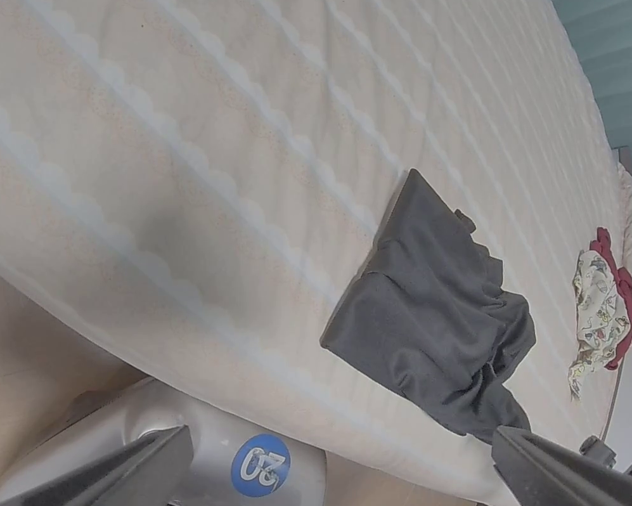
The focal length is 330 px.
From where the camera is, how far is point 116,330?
0.204 m

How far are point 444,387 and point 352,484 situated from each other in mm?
987

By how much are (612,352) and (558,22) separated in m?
1.090

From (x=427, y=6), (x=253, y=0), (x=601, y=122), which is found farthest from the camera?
(x=601, y=122)

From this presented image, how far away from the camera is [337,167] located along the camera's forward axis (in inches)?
11.47

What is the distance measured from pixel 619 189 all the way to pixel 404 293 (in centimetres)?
149.5

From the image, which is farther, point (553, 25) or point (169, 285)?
point (553, 25)

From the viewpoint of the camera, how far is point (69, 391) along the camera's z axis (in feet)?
1.756

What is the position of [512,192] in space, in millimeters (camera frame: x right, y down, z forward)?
(318, -103, 480)

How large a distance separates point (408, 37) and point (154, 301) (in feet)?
1.309

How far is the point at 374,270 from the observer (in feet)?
0.957

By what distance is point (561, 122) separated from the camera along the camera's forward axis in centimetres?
67.6

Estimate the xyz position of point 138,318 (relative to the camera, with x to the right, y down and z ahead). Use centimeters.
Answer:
(-12.1, 4.3, 20.7)

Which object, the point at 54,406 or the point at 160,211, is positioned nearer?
the point at 160,211

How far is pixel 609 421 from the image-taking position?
3.080 feet

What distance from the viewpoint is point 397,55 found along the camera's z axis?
345 millimetres

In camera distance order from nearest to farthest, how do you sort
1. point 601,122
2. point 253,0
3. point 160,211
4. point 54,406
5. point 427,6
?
1. point 160,211
2. point 253,0
3. point 427,6
4. point 54,406
5. point 601,122

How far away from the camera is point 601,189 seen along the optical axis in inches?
34.65

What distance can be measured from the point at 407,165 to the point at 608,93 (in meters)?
1.681

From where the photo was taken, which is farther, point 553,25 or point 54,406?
point 553,25

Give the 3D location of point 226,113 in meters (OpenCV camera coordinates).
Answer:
(-0.068, -0.106, 0.238)

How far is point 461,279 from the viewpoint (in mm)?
349

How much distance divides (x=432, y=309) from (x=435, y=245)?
0.067 metres
